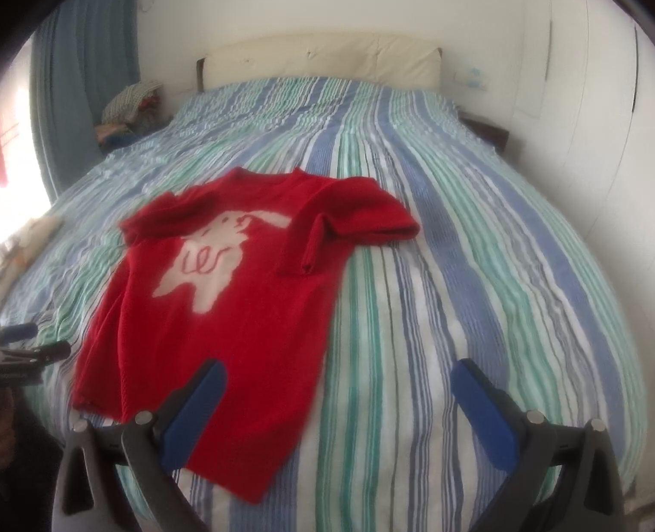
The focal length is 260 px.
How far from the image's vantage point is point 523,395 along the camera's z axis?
0.181 m

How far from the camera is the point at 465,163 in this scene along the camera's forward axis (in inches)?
21.79

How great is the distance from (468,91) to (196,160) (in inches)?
71.34

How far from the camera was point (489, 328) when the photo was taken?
24.0 cm

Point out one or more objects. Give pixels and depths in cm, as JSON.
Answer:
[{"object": "bed", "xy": [483, 268], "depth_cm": 30.6}, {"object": "cream headboard", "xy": [325, 58], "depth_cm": 127.7}]

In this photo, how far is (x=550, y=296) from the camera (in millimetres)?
261

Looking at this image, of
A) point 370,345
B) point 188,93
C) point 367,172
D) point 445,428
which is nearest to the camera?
point 445,428

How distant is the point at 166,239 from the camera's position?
36.8 centimetres

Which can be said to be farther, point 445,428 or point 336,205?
point 336,205

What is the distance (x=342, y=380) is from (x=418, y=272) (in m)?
0.160

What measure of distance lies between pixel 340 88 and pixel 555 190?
4.410 feet

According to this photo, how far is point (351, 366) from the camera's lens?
22.0 centimetres

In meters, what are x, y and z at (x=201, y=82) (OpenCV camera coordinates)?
(-0.959, -1.415, 1.496)

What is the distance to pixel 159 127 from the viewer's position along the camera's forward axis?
1727mm

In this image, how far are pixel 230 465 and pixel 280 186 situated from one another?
42.9cm

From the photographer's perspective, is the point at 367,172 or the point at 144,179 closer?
the point at 367,172

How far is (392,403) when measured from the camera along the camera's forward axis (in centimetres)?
19.2

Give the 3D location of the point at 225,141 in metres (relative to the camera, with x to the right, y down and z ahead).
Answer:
(-0.348, -0.432, 0.793)
